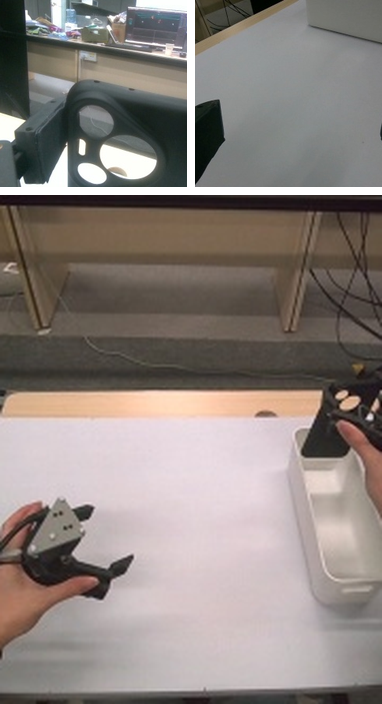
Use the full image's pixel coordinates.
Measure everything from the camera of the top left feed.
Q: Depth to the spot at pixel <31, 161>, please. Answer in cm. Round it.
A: 7
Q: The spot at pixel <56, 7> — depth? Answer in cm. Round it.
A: 438
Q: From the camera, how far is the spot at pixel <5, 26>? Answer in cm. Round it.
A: 135
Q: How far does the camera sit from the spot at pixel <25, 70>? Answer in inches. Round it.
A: 56
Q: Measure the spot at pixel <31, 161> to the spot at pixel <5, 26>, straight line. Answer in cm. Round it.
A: 149
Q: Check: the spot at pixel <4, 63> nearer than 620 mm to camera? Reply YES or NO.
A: NO
